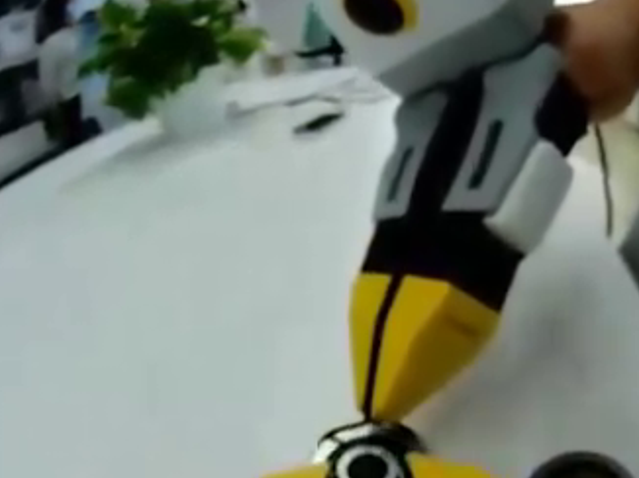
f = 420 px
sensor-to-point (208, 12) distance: 0.668 m
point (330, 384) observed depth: 0.175 m
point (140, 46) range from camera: 0.637 m
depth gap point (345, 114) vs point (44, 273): 0.373 m
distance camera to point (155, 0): 0.653 m
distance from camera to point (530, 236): 0.106 m
